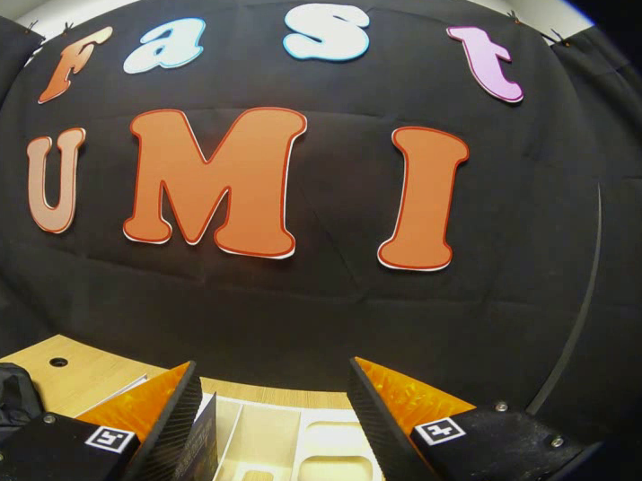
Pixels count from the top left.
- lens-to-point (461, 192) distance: 54.1 cm
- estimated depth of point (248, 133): 50.2 cm
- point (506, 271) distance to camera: 57.5 cm
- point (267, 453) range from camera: 34.1 cm
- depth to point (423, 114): 51.7 cm
